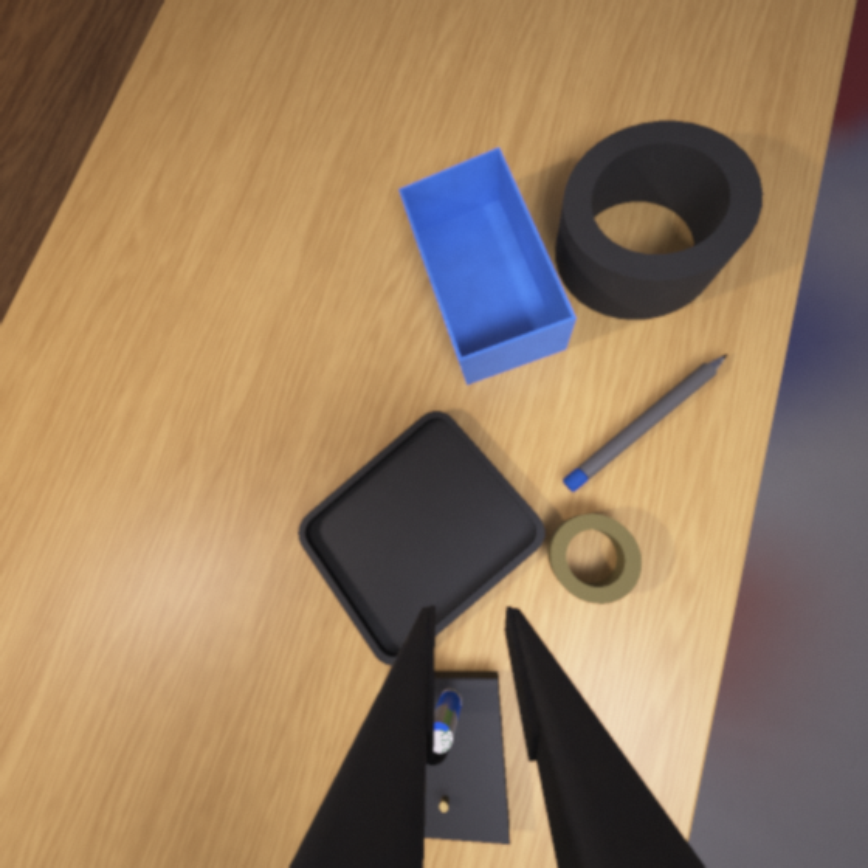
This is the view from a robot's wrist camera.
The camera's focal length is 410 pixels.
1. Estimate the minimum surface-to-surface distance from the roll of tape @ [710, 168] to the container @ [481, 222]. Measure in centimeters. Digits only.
1.6
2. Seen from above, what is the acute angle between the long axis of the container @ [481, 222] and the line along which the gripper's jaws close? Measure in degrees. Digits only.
72
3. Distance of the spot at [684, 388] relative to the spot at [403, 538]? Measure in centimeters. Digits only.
20.2
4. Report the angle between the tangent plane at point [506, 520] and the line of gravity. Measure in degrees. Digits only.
90
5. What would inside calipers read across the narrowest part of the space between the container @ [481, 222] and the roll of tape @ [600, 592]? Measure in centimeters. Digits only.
10.7
